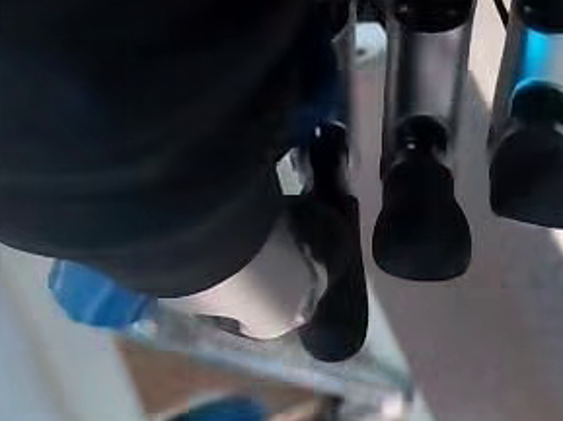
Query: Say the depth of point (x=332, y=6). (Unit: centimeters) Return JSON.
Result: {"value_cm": 10.2}
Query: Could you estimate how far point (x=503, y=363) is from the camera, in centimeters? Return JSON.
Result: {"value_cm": 65.3}
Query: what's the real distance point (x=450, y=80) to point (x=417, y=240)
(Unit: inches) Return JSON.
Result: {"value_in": 1.6}
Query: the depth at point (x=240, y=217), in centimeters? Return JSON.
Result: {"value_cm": 8.0}
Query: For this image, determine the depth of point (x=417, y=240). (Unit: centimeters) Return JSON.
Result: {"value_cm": 11.6}
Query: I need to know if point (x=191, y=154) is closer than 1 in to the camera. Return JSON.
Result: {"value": false}
